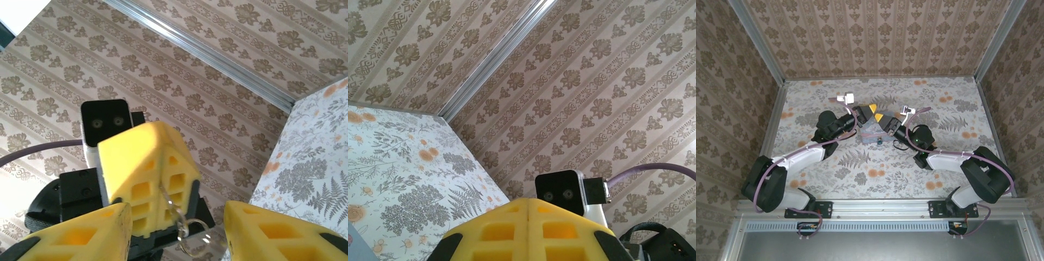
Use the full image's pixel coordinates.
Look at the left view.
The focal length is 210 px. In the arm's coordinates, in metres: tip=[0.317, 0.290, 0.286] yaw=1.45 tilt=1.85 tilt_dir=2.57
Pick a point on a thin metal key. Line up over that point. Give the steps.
Thin metal key: pixel (169, 202)
Where the gripper would land: (178, 211)
Offset right in the image ≈ -0.003 m
Offset up in the image ≈ 0.019 m
Image right, in the arm's axes = (cos(yaw), sin(yaw)) = (cos(1.45), sin(1.45)) = (0.121, 0.993)
Image up, in the arm's axes = (-sin(yaw), cos(yaw)) = (-0.993, 0.121)
Move = offset right × image right + offset up × image up = -0.003 × (0.121, 0.993) + 0.019 × (-0.993, 0.121) = (-0.019, -0.001) m
New position = tip + move = (0.317, 0.290) + (-0.019, -0.001) = (0.298, 0.289) m
Length of the move = √((-0.019)² + (-0.001)²) = 0.019 m
Lined up to begin with (within 0.02 m)? 0.019 < 0.02, so yes
